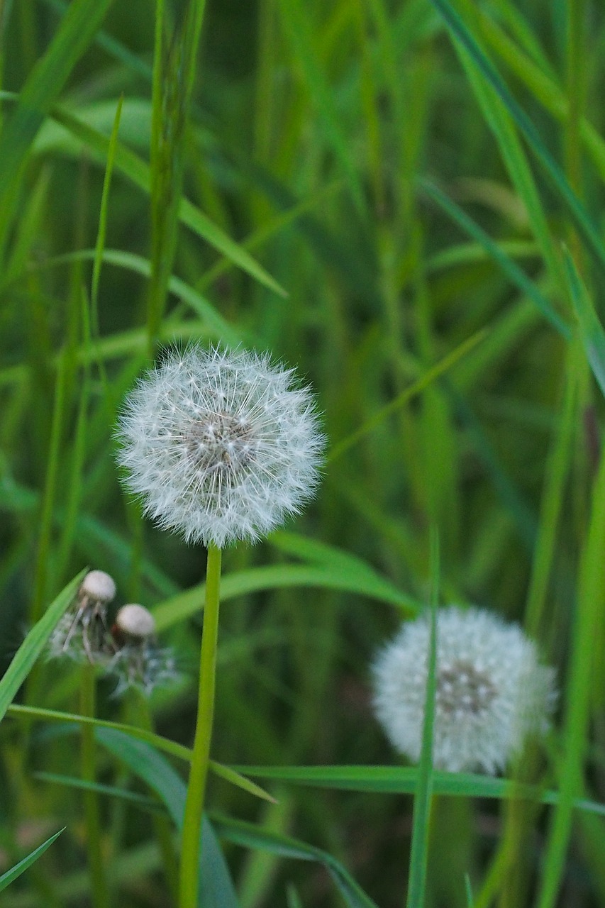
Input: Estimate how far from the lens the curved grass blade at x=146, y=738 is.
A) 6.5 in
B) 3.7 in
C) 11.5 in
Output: C
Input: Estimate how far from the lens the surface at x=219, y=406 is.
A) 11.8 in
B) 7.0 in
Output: A
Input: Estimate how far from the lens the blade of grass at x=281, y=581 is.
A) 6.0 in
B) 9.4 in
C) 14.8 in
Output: C
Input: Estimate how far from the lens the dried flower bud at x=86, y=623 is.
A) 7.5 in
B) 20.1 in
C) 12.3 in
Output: C
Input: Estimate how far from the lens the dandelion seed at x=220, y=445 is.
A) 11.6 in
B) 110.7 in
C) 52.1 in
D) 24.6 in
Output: A
